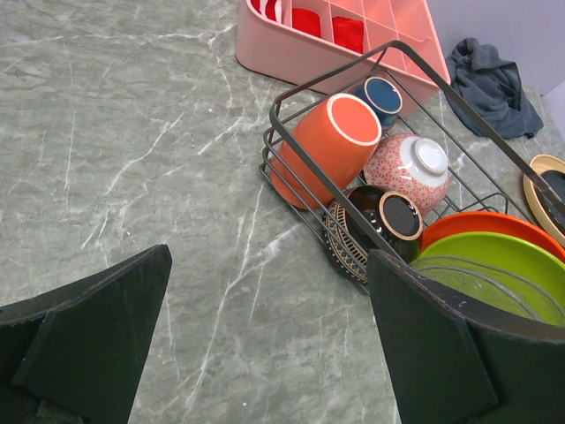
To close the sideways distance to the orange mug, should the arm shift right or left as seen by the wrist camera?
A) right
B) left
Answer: A)
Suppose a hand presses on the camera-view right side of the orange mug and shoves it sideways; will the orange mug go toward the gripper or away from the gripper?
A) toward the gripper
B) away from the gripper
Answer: A)
